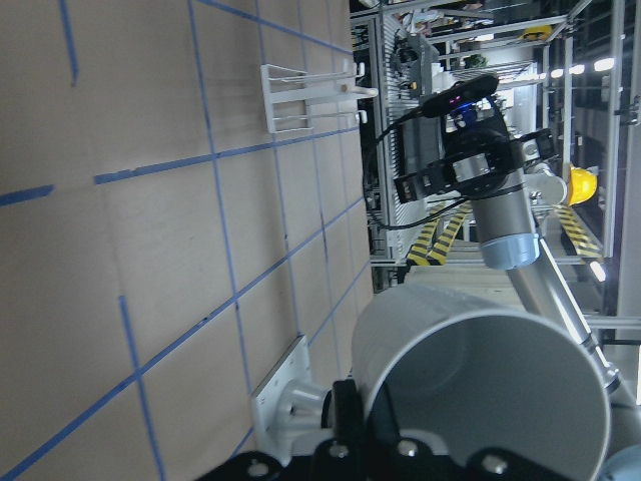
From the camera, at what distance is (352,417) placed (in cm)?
13.2

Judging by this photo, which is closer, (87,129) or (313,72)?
(87,129)

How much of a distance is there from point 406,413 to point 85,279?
0.41 m

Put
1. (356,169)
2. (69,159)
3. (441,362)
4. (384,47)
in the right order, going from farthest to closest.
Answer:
(384,47)
(356,169)
(69,159)
(441,362)

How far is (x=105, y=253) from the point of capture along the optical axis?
0.53 metres

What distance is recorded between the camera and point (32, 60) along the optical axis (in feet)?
1.48

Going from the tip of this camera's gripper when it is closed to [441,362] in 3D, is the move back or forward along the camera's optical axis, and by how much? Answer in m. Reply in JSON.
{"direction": "forward", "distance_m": 0.073}

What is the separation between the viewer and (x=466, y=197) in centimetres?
53.5

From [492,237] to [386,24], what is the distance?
1780mm

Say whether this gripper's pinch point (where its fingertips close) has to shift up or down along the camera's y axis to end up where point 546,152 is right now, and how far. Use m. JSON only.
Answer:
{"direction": "up", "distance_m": 0.141}

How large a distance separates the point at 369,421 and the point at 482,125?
0.44 meters

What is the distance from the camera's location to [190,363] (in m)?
0.68

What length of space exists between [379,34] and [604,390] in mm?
2135

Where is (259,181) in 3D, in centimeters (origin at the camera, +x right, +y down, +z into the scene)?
(-12.3, -11.7, 90.1)

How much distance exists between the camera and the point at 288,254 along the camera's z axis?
1.02 m

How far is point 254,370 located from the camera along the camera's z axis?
86.1cm

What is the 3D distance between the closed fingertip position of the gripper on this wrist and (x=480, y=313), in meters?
0.05

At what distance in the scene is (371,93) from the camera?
103.6 cm

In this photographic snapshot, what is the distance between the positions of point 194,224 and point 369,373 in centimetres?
58.8

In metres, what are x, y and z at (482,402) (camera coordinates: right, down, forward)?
(0.070, 0.071, 0.206)

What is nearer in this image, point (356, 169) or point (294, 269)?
point (294, 269)

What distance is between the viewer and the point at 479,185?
0.48 meters

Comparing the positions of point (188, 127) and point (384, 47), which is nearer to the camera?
point (188, 127)

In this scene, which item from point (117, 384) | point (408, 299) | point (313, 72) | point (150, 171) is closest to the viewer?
point (408, 299)

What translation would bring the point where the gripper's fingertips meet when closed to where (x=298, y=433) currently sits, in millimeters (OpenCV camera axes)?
(-60, 319, 755)

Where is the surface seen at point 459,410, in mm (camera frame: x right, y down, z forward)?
(62, 77, 212)

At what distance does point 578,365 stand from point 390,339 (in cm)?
6.7
